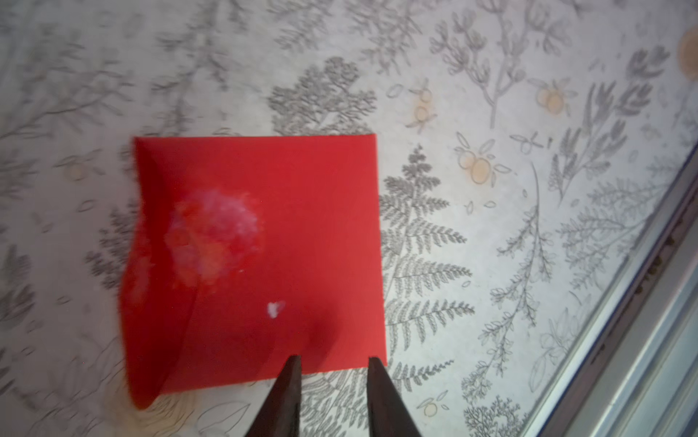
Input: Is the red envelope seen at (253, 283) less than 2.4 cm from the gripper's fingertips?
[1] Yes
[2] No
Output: [2] No
